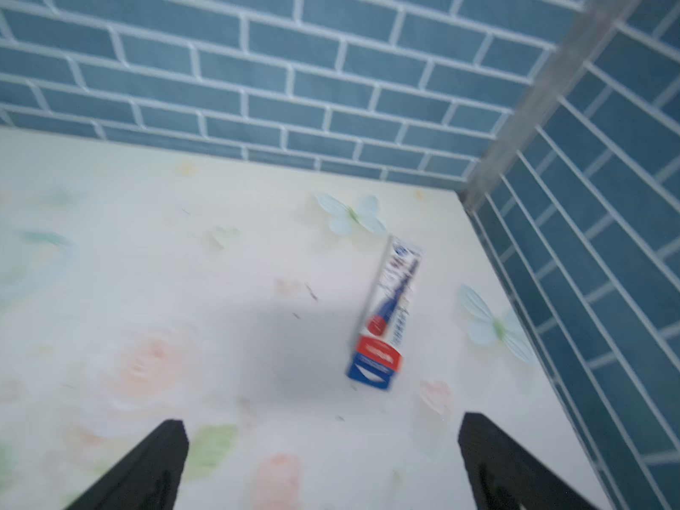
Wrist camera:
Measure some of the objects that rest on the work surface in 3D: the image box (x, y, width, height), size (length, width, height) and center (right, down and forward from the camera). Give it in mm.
red white blue box: [347, 237, 75, 153], [186, 50, 18], [59, 57, 351] mm

